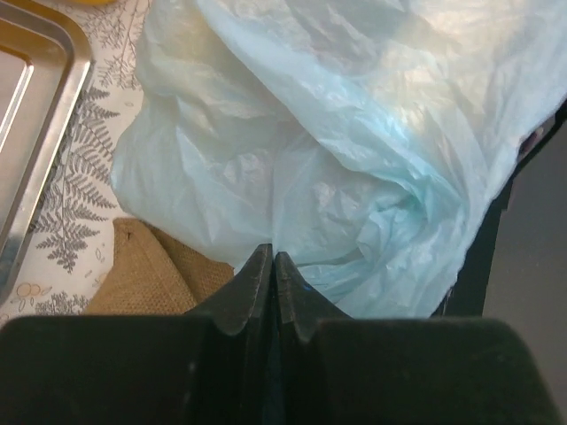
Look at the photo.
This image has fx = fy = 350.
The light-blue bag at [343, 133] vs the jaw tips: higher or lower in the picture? Higher
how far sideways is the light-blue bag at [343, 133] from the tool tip Right by 0.025m
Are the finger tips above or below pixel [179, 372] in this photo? Above
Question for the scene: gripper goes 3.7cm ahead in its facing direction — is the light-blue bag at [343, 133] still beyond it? Nope
